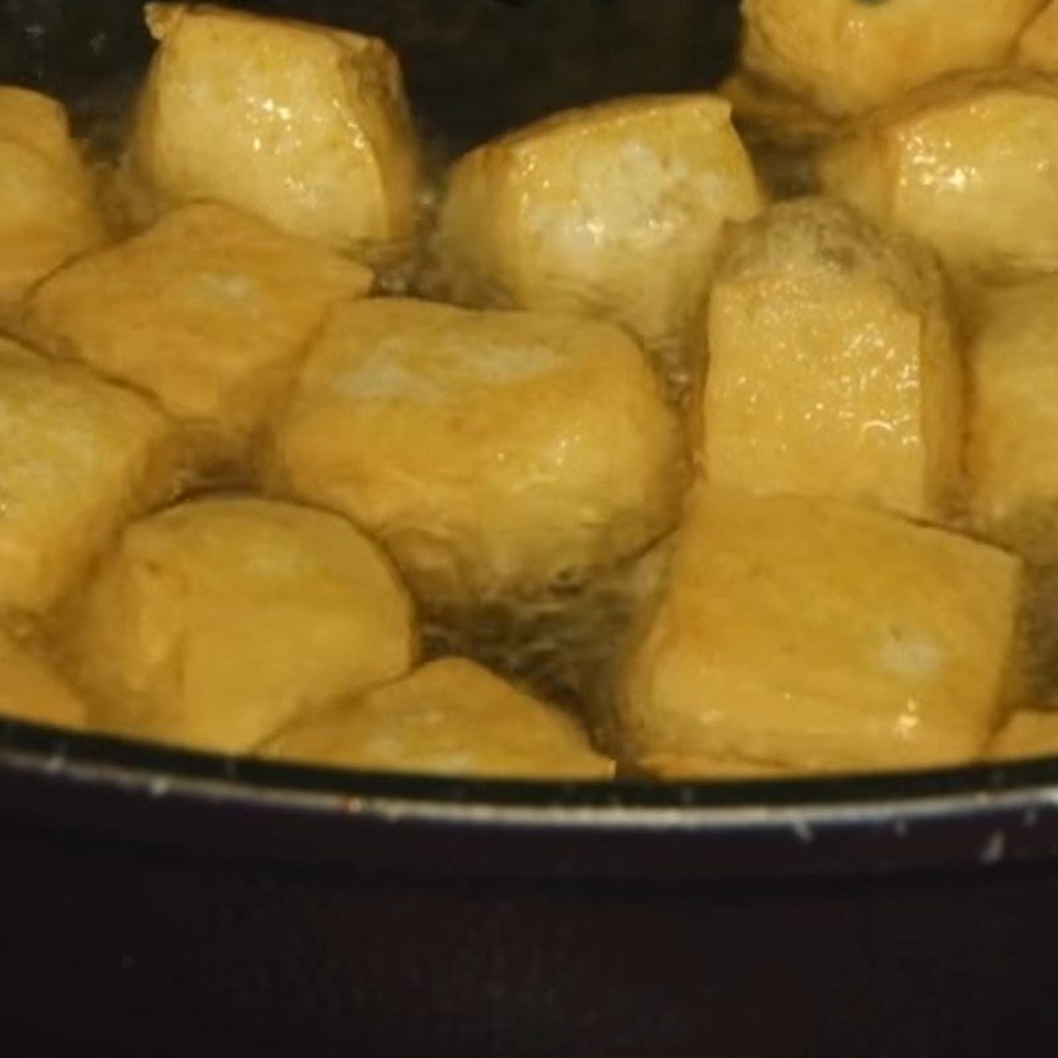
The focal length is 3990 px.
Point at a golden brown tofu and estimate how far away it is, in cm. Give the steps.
Location: (483, 442)
Opposite edges: (288, 406), (681, 482)
Span in the image = √((681 − 288)² + (482 − 406)²) = 400 px
Physical span ≈ 4.2 cm
Depth = focal length × physical span ÷ span in the image = 3990 × 4.2 ÷ 400 = 41.9 cm
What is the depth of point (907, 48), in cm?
47.4
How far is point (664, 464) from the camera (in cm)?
42.5
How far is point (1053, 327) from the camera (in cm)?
42.9
